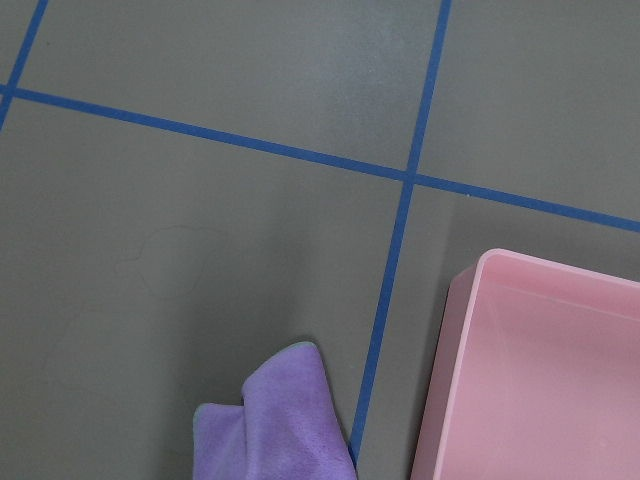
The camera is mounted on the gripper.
Quick one: depth of point (136, 381)?
40.9 centimeters

Camera distance of point (75, 112)?
44.9 centimeters

If you measured from the camera, would point (596, 65) or point (316, 361) be closer?
point (316, 361)

Distance from point (316, 361) to point (83, 421)?
21.2 centimeters

please estimate depth for point (83, 421)
40.4 centimeters

From point (118, 260), how far is point (75, 112)?
15.4 centimeters

